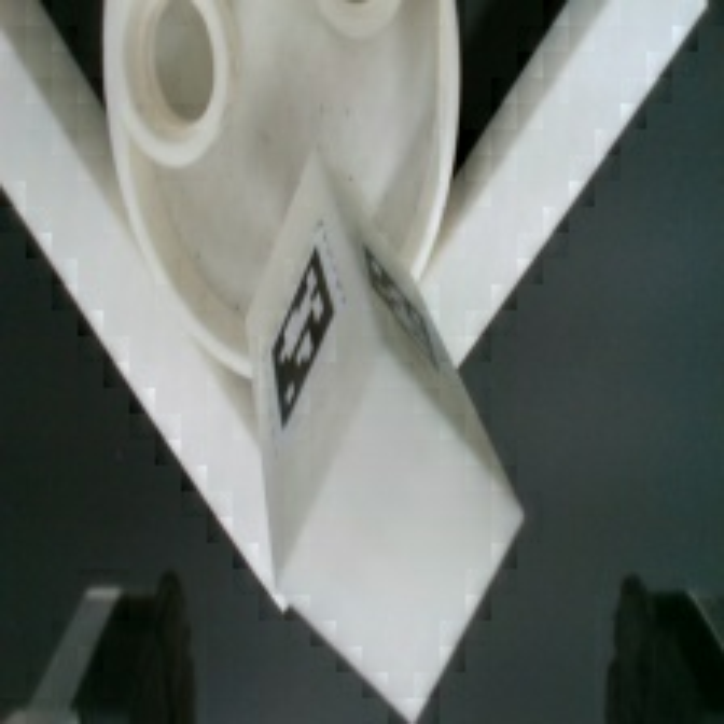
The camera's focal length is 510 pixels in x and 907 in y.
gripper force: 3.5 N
Q: Does the camera see point (x=250, y=134) at a greater distance than point (x=105, y=463)? Answer yes or no.
A: no
Q: Taking point (x=399, y=673) as the reference, how far behind it is point (x=205, y=166) in depth? Use millimeters.
A: The additional distance from the camera to point (x=205, y=166), beyond point (x=399, y=673), is 66 millimetres.
Q: In this picture, how far from the camera is point (x=108, y=428)? Use millimeters.
A: Point (x=108, y=428) has a depth from the camera of 196 millimetres.
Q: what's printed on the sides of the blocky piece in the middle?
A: black and white square fiducial tags
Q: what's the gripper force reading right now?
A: The gripper force reads 3.5 N.
Q: The small blocky white plastic leg at pixel (x=373, y=486) and the seat at pixel (x=244, y=195): which of them is farther from the lens?
A: Looking at the small blocky white plastic leg at pixel (x=373, y=486) and the seat at pixel (x=244, y=195), the one further back is the seat.
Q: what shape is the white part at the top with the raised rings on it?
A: It's round, like a shallow disc with a raised rim.
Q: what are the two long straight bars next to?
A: the white part with ring-shaped sockets
